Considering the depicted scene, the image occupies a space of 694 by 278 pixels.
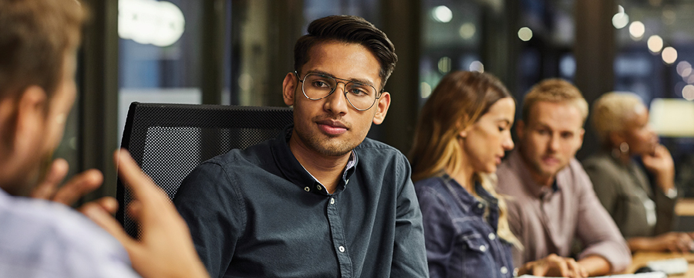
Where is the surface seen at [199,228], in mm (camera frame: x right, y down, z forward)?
(-279, 170, 1140)

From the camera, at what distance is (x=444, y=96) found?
1.90 metres

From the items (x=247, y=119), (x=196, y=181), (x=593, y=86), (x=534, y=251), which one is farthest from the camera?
(x=593, y=86)

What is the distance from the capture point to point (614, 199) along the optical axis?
10.1 feet

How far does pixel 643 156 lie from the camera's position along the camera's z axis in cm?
342

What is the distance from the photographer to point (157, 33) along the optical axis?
135 inches

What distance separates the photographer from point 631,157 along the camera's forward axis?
10.6 feet

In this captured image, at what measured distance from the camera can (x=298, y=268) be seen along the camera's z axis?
4.12ft

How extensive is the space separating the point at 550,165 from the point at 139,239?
1.65 m

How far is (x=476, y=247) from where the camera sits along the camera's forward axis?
169 centimetres

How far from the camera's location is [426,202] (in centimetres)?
170

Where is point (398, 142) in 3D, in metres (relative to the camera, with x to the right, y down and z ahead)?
(0.38, 0.03, 4.46)

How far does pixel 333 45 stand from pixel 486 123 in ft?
2.27

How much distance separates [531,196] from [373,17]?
255 cm

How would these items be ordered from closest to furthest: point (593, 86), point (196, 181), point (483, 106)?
point (196, 181)
point (483, 106)
point (593, 86)

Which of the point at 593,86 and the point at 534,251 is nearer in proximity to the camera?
the point at 534,251

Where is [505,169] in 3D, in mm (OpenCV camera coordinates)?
(636, 122, 2420)

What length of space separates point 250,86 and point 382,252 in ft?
9.19

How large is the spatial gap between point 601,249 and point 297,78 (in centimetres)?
161

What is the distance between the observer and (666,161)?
341 cm

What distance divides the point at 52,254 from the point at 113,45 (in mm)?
2383

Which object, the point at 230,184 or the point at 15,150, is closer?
the point at 15,150

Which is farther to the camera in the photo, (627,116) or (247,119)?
(627,116)
